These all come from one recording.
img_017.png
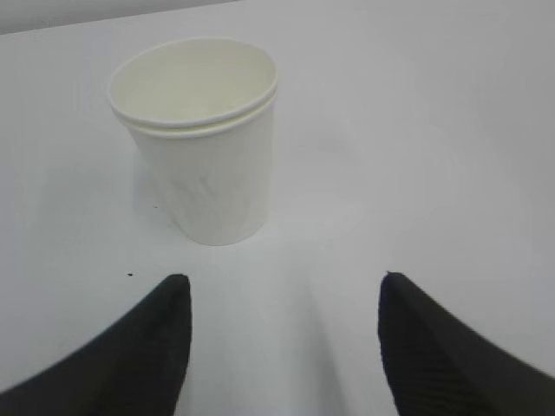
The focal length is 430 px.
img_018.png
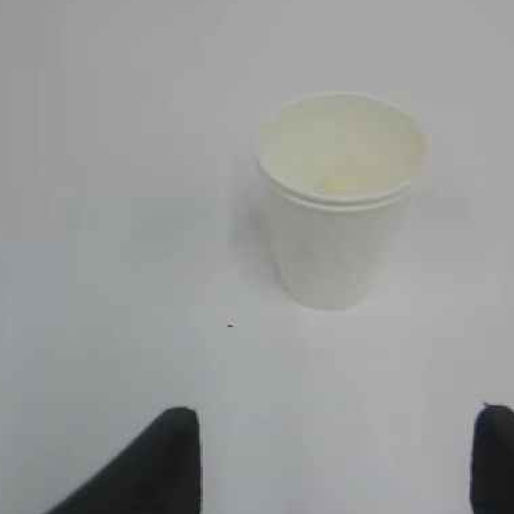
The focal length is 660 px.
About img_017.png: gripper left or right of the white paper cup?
right

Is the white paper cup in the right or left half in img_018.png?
right

